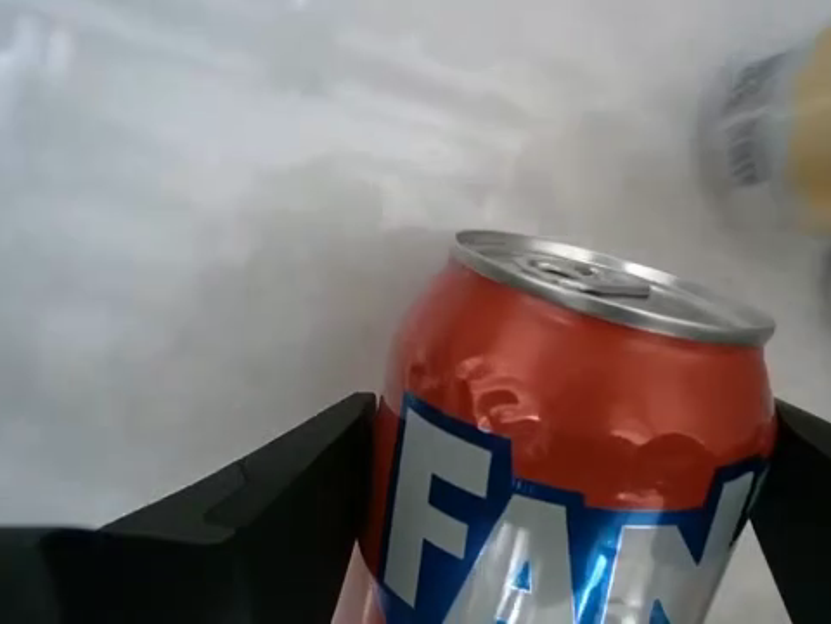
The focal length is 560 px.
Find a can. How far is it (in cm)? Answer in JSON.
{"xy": [577, 423], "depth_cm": 6.8}
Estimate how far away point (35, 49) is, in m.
0.10
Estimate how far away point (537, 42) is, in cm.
13.0
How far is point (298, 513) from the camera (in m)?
0.07
